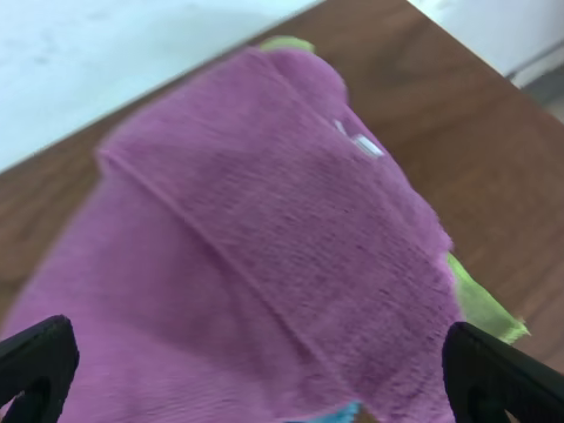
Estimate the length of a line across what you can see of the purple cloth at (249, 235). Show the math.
True size ≈ 17.6 cm
Opposite edges: (64, 235), (445, 235)
Size in the image = 445 - 64 = 381 px
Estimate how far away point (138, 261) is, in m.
0.166
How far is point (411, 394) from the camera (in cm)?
13.2
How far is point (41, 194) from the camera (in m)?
0.271
